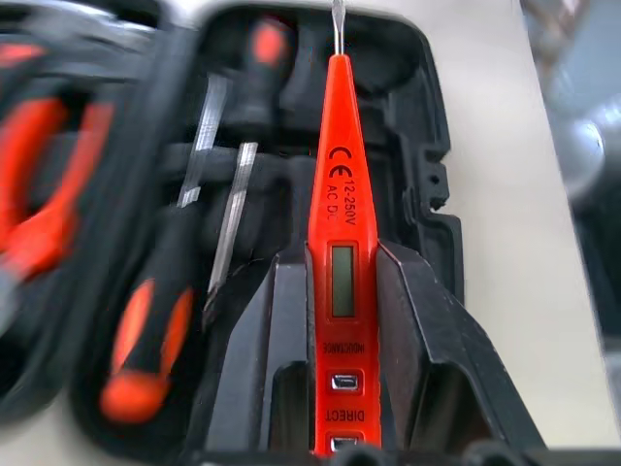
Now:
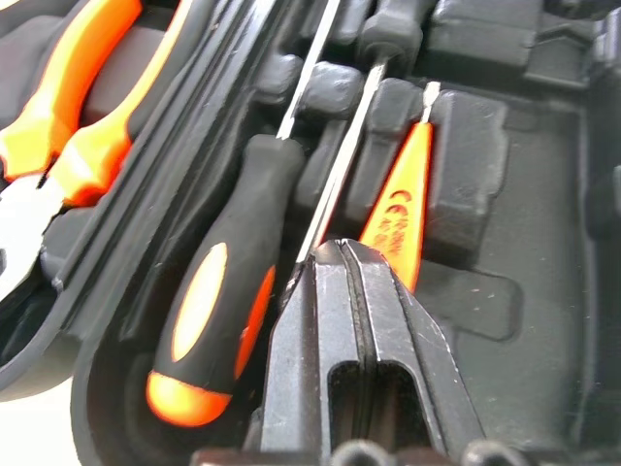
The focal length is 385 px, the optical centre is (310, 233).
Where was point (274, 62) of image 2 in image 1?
[168, 150]
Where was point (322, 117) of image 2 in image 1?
[211, 186]
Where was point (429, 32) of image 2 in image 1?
[282, 117]
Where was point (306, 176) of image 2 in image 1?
[205, 229]
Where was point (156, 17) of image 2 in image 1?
[71, 119]
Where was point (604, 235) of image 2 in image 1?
[403, 239]
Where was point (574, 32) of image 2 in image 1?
[374, 108]
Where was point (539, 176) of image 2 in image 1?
hidden
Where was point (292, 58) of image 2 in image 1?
[184, 145]
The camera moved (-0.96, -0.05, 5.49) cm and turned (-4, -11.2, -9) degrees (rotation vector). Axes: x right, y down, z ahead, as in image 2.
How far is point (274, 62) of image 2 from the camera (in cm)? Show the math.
Same point in image 1: (168, 150)
Lens distortion: small
Without the rotation = (168, 150) rotated by (4, 11.2, 9) degrees = (263, 111)
Disparity in y = 111 - 62 = 49 px
Pixels from centre = 111 - 233 = -122 px
Depth = (focal length · move down - pixels from centre · move ahead) / disparity = (385 · (-0.05) - (-122) · 5.49) / 49 = (-19.25 - (-669.78)) / 49 = 650.53 / 49 = 13.3 cm
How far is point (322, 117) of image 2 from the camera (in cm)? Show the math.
Same point in image 1: (211, 186)
Lens distortion: small
Without the rotation = (211, 186) rotated by (4, 11.2, 9) degrees = (298, 151)
Disparity in y = 151 - 117 = 34 px
Pixels from centre = 151 - 233 = -82 px
Depth = (focal length · move down - pixels from centre · move ahead) / disparity = (385 · (-0.05) - (-82) · 5.49) / 34 = (-19.25 - (-450.18)) / 34 = 430.93 / 34 = 12.7 cm
